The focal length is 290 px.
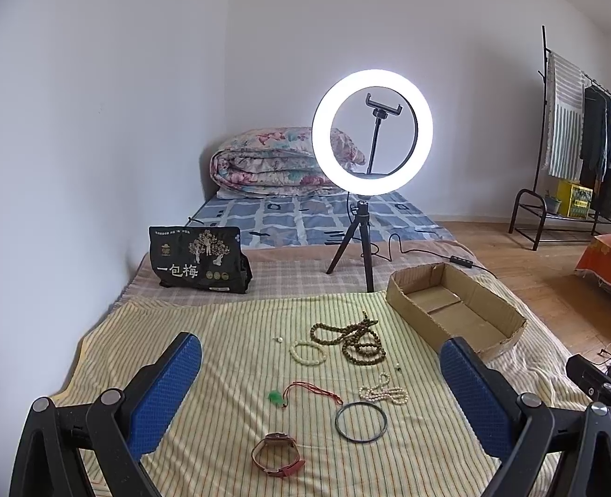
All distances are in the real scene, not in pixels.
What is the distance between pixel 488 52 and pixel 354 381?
7.644ft

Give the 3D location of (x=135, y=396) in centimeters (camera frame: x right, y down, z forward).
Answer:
(-5.1, 4.3, 6.6)

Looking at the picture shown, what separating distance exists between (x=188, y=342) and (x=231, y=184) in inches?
51.90

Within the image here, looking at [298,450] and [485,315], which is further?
[485,315]

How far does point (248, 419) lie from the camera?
1.126 feet

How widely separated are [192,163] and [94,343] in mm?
925

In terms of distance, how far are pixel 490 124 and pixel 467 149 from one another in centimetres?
30.5

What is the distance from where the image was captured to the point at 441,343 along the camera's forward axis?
423 mm

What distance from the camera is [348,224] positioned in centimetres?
107.0

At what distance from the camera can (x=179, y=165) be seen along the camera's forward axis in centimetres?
101.0

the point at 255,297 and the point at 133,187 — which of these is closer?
the point at 255,297

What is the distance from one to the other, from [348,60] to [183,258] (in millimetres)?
1626

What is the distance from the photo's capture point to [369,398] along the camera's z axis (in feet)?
1.218

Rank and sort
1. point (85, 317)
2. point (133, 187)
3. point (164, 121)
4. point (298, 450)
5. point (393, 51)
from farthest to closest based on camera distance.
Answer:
point (393, 51) > point (164, 121) > point (133, 187) > point (85, 317) > point (298, 450)

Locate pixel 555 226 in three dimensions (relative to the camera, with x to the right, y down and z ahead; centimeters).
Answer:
(226.3, -21.5, 187.9)

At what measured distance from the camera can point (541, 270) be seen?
1325mm

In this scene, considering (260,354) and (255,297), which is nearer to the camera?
(260,354)

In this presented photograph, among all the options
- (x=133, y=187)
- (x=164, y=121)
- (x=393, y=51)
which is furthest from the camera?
(x=393, y=51)

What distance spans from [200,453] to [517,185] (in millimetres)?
2629

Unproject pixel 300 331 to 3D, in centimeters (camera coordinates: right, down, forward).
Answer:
(-0.9, 15.1, 51.5)

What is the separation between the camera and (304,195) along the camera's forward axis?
1412 mm

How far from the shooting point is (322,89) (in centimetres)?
163.1

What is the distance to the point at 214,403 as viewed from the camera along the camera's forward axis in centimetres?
36.1
